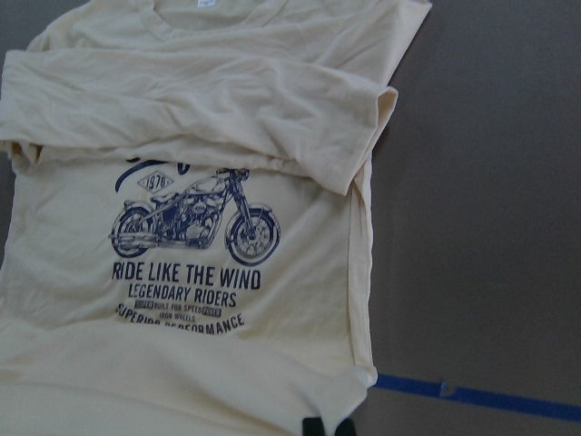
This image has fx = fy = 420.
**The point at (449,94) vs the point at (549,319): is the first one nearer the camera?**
nope

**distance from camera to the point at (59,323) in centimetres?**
40.4

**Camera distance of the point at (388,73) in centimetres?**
36.0

